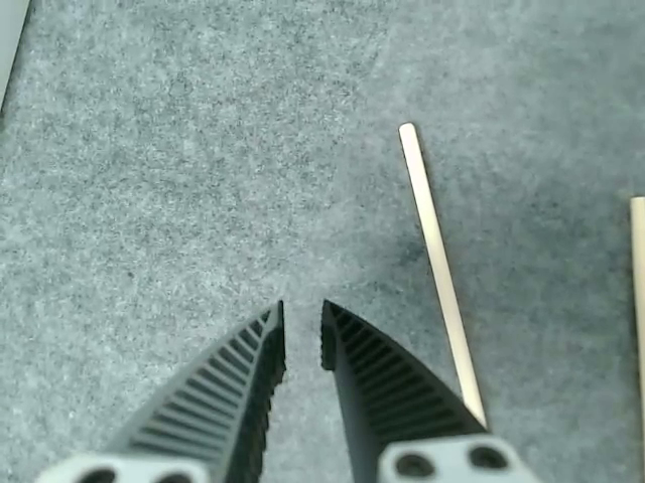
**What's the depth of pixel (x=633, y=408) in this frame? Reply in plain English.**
From the lens, pixel (x=633, y=408) is about 6.2 inches away.

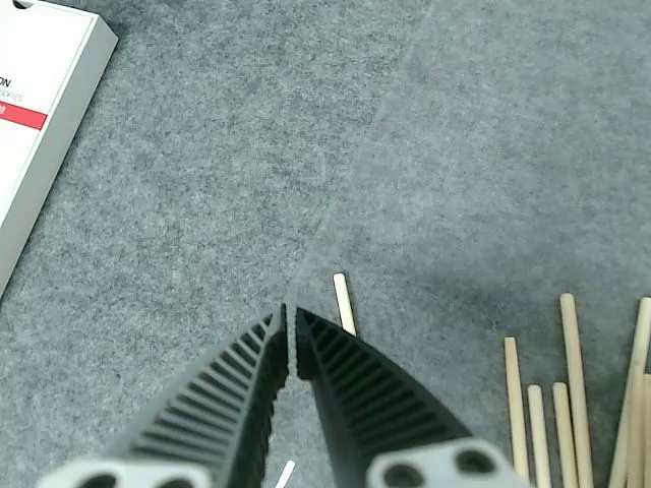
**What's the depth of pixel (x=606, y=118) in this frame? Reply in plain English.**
From the lens, pixel (x=606, y=118) is about 9.3 inches away.

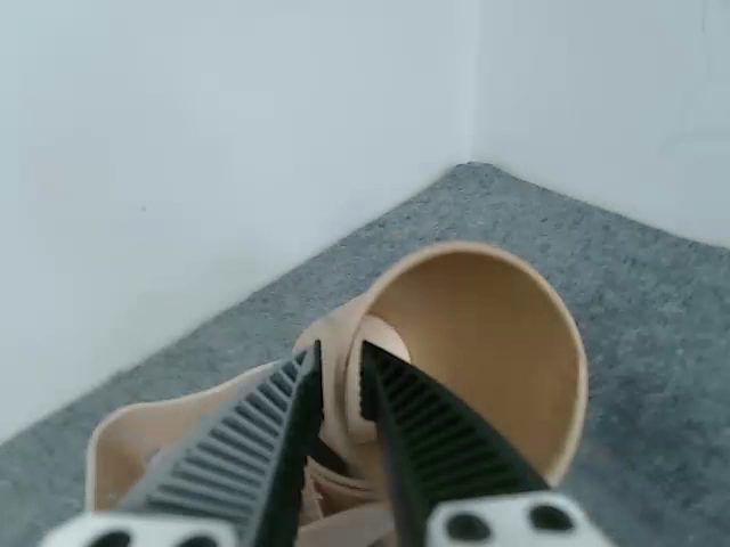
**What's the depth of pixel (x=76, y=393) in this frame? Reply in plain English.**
From the lens, pixel (x=76, y=393) is about 16.3 inches away.

